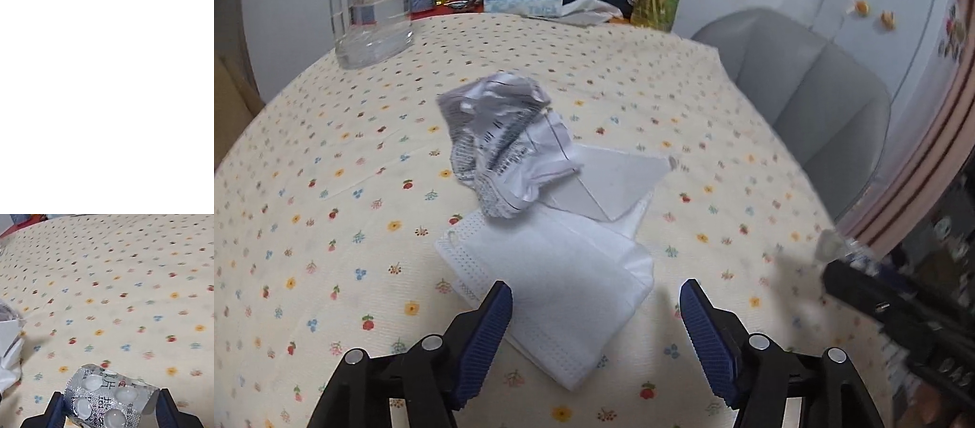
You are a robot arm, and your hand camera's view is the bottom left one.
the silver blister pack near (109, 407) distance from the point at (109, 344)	10 cm
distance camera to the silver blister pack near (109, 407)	11 cm
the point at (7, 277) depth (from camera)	39 cm
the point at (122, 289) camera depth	26 cm
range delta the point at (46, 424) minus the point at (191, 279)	-15 cm
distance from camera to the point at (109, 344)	20 cm
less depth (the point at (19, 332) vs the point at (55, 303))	the point at (19, 332)
